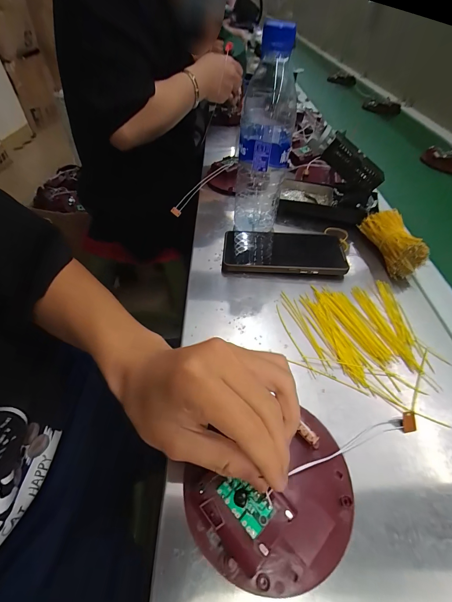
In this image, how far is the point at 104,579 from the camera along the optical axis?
36.7 cm

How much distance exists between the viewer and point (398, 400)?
249 millimetres

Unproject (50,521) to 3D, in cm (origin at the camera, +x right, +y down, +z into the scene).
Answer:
(-25.3, 31.8, 38.9)

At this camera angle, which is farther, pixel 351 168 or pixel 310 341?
pixel 351 168

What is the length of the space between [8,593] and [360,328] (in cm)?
53.1

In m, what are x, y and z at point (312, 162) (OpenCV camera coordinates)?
(0.160, -0.258, 0.502)

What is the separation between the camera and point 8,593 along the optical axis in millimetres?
332

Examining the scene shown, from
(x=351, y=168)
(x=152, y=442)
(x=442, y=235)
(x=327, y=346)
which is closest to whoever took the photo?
(x=152, y=442)

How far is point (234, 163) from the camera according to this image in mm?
517

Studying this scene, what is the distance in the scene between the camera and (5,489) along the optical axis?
0.24m

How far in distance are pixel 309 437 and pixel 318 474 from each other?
26 mm

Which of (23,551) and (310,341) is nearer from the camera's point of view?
(310,341)

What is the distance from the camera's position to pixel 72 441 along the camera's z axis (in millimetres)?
443

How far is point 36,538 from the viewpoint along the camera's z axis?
0.38 meters

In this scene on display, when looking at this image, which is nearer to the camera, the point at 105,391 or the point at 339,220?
the point at 339,220

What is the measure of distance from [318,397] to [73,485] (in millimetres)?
416

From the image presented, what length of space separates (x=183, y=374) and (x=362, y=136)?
1.12 metres

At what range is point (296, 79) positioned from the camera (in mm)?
1031

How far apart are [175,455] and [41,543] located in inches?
15.06

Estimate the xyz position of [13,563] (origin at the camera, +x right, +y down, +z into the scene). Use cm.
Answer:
(-27.6, 34.0, 35.0)

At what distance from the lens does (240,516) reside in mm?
173

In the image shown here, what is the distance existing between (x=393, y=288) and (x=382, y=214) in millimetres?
110

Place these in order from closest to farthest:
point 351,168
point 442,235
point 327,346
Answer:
point 327,346
point 351,168
point 442,235
